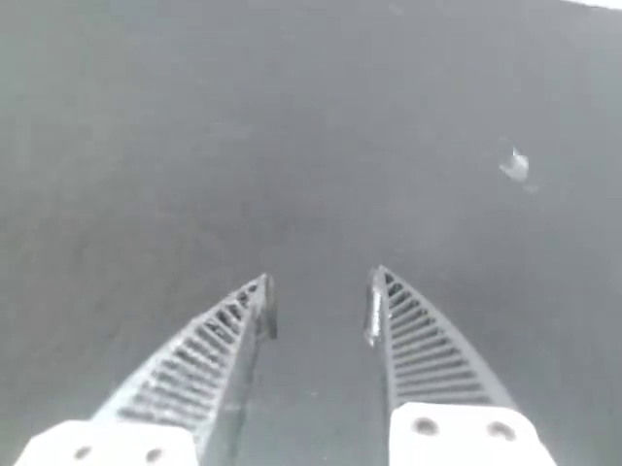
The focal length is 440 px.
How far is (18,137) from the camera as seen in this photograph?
290mm

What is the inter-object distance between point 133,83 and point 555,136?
313 mm

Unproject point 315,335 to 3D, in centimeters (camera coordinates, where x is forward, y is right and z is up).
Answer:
(26.2, 0.6, -6.4)

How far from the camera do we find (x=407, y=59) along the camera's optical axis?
348 millimetres

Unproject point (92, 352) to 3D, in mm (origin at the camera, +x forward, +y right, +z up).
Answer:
(246, -119, -70)

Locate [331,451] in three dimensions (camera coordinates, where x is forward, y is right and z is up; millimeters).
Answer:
(240, 14, -122)

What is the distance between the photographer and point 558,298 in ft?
0.937

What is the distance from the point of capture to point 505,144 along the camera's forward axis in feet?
1.070

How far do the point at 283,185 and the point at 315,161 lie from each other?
30mm

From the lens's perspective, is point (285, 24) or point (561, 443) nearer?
point (561, 443)

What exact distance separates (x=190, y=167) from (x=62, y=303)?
112 millimetres

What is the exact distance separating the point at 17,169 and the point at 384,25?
11.33 inches

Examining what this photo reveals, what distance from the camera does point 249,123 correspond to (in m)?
0.312

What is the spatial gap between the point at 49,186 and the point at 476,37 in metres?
0.340

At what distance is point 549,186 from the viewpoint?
316 mm

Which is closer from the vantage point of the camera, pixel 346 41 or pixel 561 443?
pixel 561 443

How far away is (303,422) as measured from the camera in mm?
244

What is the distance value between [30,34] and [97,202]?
149mm

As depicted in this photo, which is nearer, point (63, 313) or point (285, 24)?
point (63, 313)

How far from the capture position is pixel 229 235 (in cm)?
27.9

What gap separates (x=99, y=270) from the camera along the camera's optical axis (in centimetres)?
26.3
